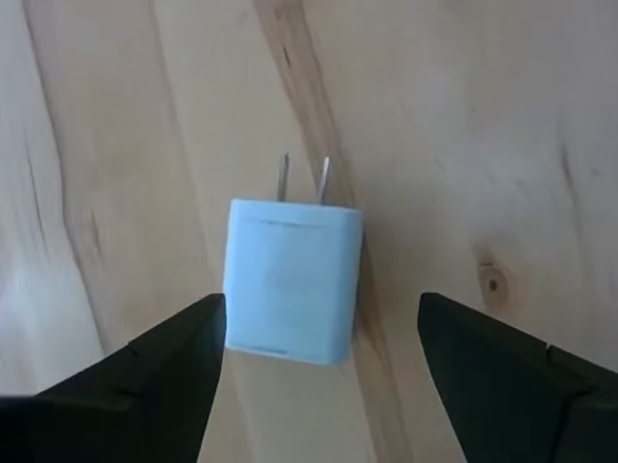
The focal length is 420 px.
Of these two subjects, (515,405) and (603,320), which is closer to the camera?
(515,405)

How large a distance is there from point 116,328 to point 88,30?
0.384ft

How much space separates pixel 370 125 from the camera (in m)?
0.138

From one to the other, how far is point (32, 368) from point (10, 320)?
0.87 inches

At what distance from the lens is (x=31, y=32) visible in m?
0.163

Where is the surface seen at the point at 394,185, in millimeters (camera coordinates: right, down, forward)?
(28, -15, 137)

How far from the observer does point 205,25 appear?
149 mm

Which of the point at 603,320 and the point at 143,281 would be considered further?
the point at 143,281

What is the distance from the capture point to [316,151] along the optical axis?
0.465ft

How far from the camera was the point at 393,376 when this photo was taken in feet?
0.451

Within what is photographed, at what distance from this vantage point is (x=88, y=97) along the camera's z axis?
0.518 feet

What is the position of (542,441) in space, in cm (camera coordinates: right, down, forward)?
(3.6, 3.2, 6.5)

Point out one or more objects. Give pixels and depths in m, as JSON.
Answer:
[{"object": "pale blue two-pronged plug cube", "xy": [294, 279], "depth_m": 0.115}]

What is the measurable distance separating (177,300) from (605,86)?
15.4 cm

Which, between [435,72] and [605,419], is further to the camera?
[435,72]

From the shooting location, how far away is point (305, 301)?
114 millimetres

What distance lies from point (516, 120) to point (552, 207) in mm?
29

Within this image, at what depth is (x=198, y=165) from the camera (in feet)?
0.490
